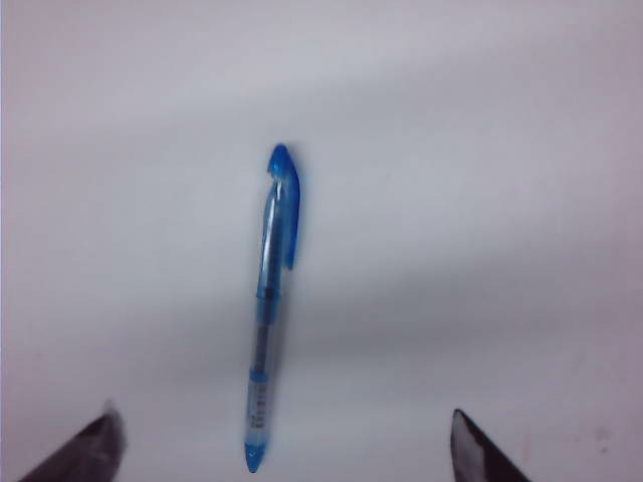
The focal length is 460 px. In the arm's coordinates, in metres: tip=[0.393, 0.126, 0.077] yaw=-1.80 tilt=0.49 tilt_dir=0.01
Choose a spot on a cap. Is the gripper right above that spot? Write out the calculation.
Cap: at (282, 206)
Going straight down, the gripper lands at: (343, 301)
Error right in the picture ≈ -0.027 m
Error up in the picture ≈ 0.044 m
Picture right, in the arm's axes = (cos(yaw), sin(yaw)) = (cos(-1.80), sin(-1.80)) = (-0.227, -0.974)
Picture up, in the arm's axes = (-sin(yaw), cos(yaw)) = (0.974, -0.227)
Move = error right · picture right + error up · picture up = -0.027 · (-0.227, -0.974) + 0.044 · (0.974, -0.227) = (0.049, 0.016) m
Goal = tip + move = (0.393, 0.126) + (0.049, 0.016) = (0.442, 0.142) m
Distance to move = √(0.049² + 0.016²) = 0.052 m
Lined up (within 0.02 m)? 0.052 ≥ 0.02, so no
